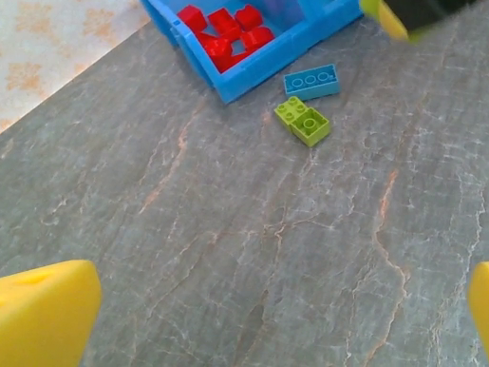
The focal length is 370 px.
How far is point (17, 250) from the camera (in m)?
0.437
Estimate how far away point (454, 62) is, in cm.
44.5
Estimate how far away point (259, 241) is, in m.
0.372
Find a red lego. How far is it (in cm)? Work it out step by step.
Pixel: (248, 17)
Endpoints: (240, 24), (259, 11)
Size in pixels = √((259 - 240)² + (24 - 11)²) = 23 px
True size ≈ 3.5 cm
Depth = focal length × true size / size in pixels = 370 × 3.5 / 23 = 56.3 cm
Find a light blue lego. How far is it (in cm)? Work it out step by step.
Pixel: (317, 82)
Endpoints: (285, 90), (337, 78)
Size in pixels = √((337 - 285)² + (90 - 78)²) = 53 px
True size ≈ 6.4 cm
Depth = focal length × true size / size in pixels = 370 × 6.4 / 53 = 44.7 cm
